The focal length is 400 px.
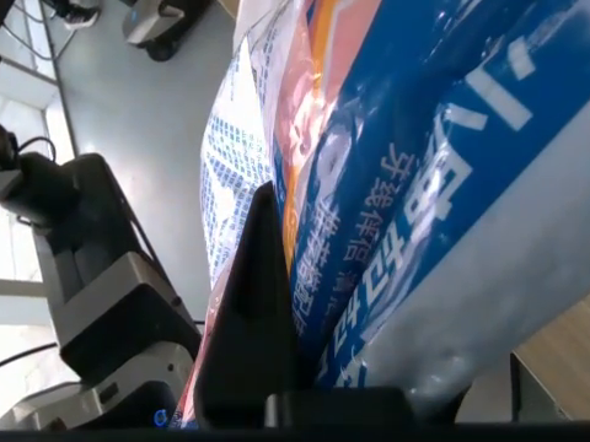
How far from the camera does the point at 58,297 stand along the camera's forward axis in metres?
0.47

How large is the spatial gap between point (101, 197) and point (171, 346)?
8.98 inches

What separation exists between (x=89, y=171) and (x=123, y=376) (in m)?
0.29

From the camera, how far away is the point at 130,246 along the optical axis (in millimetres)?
482

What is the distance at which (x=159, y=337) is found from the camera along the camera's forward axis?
0.45 meters

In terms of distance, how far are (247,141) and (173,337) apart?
39.0cm

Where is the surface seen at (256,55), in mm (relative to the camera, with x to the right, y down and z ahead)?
(-11, -47, 113)

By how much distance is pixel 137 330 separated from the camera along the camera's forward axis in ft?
1.47

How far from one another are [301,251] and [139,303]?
411 mm

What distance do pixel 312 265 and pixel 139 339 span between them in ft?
1.43

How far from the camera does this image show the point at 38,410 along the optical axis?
429 millimetres

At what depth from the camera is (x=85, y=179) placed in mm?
538

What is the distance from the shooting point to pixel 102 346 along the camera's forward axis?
445 millimetres

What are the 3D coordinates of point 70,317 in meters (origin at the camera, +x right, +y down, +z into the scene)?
(-0.263, 0.113, 0.450)

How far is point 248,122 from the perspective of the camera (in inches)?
4.77

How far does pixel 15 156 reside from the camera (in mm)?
463

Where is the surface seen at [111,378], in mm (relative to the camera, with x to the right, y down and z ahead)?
(-207, 178, 436)
